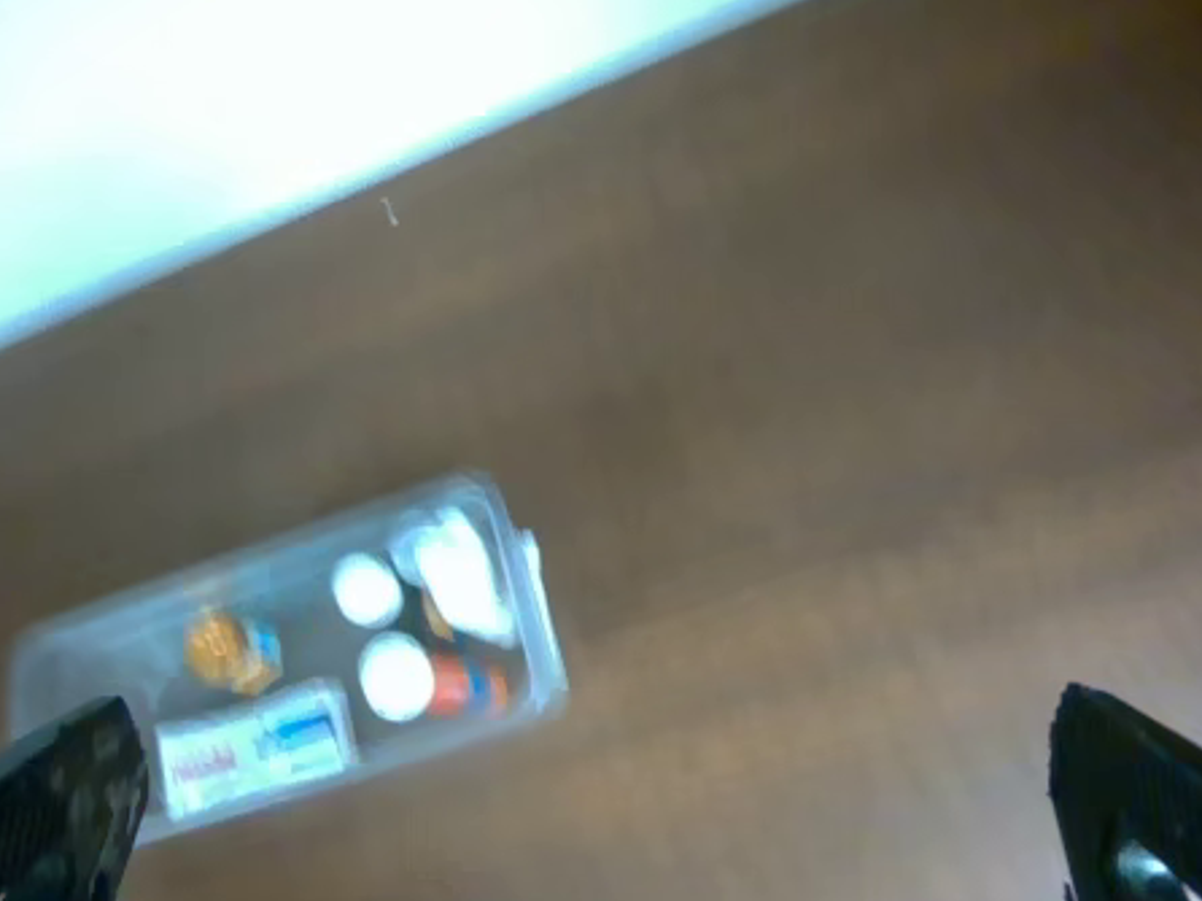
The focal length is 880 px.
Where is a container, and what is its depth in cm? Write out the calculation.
Location: (262, 648)
Edge pixels: (242, 550), (324, 787)
Span in pixels = √((324 - 242)² + (787 - 550)²) = 251 px
Physical span ≈ 15.7 cm
Depth = focal length × physical span / span in pixels = 880 × 15.7 / 251 = 55.0 cm
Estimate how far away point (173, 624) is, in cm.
58.2
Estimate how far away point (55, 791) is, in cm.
7.3
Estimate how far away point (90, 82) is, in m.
0.575
